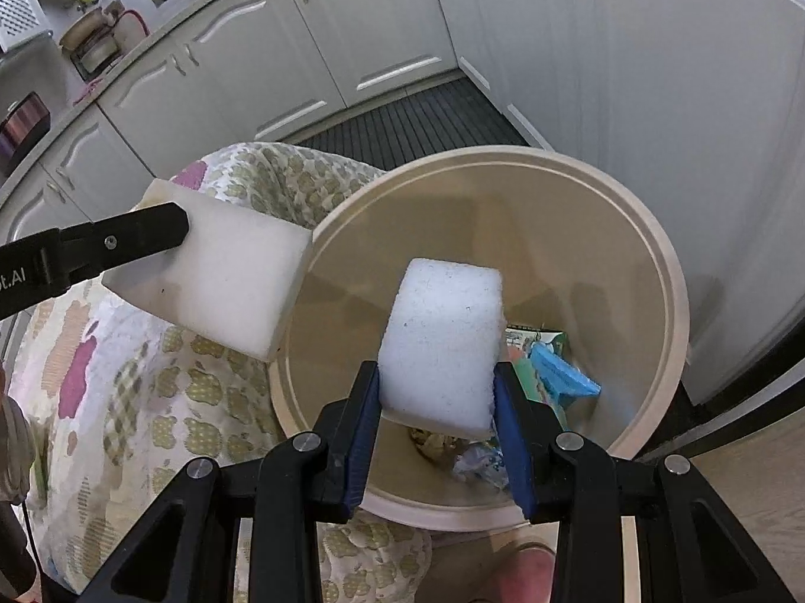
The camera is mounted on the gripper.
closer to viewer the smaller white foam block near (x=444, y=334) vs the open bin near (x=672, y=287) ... the smaller white foam block
